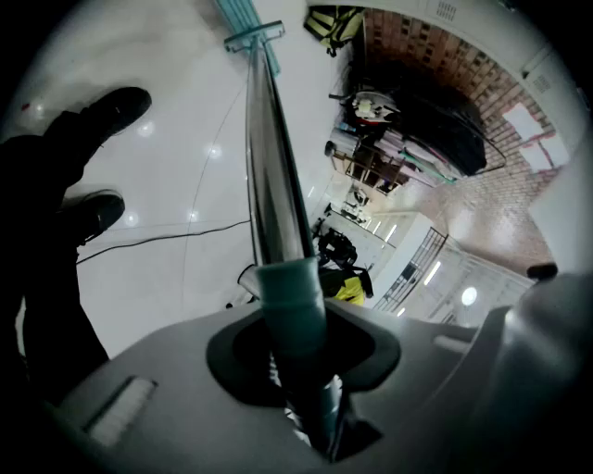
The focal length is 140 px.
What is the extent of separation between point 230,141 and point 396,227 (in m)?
5.77

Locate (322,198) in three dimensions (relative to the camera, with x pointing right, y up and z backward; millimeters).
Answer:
(438, 621, -2304)

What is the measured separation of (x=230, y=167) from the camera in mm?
532

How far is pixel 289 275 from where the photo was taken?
70 mm

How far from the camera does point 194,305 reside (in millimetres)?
751

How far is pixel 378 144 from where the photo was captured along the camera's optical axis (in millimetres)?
1311

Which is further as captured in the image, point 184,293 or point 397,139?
point 397,139

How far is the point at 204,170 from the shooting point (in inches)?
17.14

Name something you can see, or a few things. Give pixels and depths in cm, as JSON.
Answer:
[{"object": "teal plastic collar", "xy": [291, 297], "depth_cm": 6.8}]

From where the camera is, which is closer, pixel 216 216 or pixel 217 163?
pixel 217 163

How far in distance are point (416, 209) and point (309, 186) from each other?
421.4cm

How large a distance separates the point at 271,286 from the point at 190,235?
63.9 centimetres

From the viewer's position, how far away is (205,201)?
0.51 m

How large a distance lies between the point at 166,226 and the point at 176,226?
0.140ft

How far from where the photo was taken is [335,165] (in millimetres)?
1687

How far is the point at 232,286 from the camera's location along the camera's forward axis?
3.684ft

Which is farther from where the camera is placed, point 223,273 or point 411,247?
point 411,247

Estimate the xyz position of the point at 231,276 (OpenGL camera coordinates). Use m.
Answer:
(-0.525, -0.330, -1.031)
